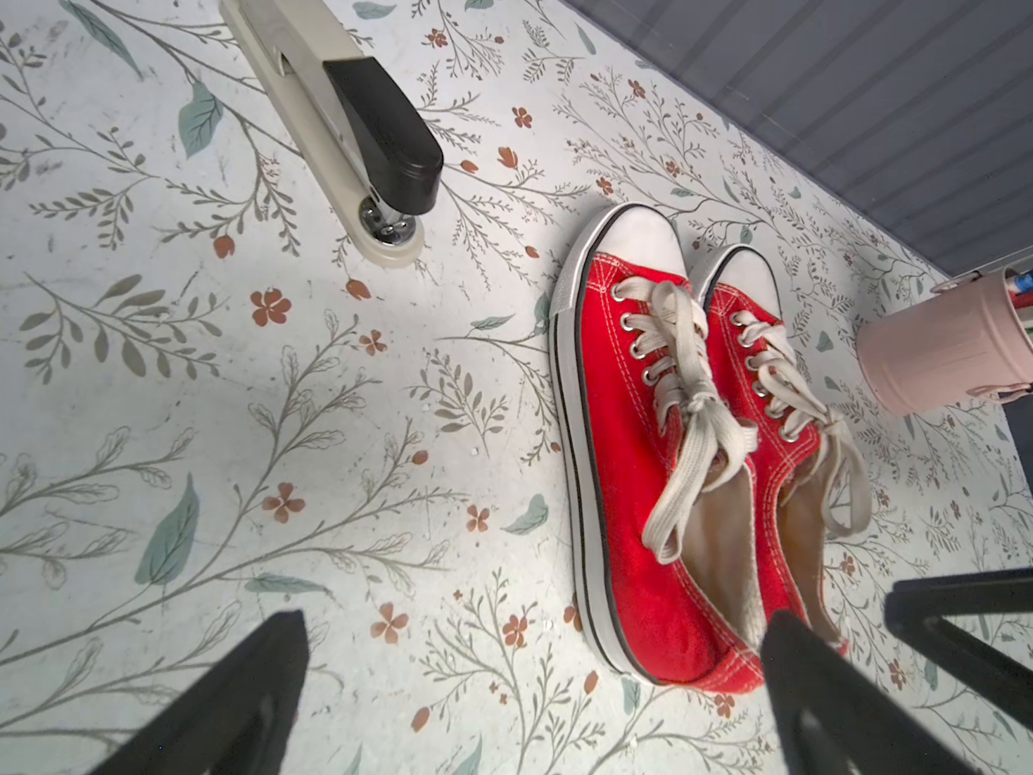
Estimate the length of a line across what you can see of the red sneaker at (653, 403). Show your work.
True size ≈ 23.5 cm
Opposite edges: (631, 204), (685, 684)
Apparent size = √((685 - 631)² + (684 - 204)²) = 483 px
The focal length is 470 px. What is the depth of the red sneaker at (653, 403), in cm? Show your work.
Depth = focal length × true size / apparent size = 470 × 23.5 / 483 = 22.9 cm
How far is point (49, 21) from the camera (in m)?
0.201
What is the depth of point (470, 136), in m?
0.300
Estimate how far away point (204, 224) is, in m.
0.206
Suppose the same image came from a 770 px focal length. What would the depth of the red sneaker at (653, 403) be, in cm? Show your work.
Depth = focal length × true size / apparent size = 770 × 23.5 / 483 = 37.5 cm
